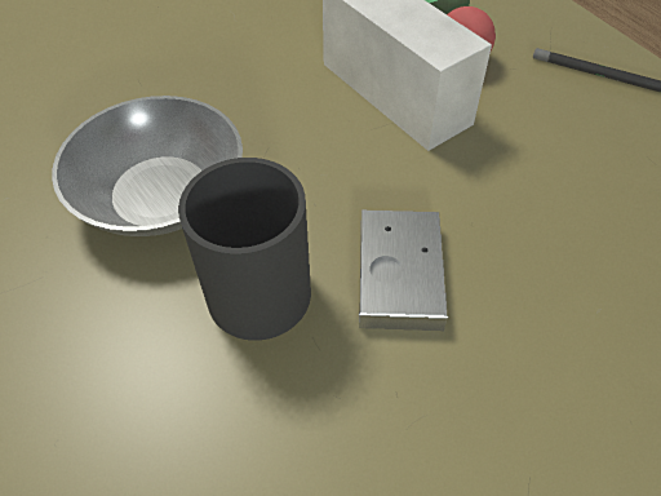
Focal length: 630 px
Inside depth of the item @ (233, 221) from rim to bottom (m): 0.087 meters
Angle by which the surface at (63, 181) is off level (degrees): 65 degrees
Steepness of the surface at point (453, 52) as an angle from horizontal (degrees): 0 degrees
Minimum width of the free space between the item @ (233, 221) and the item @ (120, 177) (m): 0.019 meters
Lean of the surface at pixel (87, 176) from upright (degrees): 41 degrees
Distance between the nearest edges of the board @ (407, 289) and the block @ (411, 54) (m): 0.074 meters
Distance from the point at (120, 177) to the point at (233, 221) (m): 0.124 meters
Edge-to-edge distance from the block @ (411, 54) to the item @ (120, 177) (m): 0.119 meters
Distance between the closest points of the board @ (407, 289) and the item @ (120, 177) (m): 0.086 meters
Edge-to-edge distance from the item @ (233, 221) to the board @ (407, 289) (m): 0.031 meters
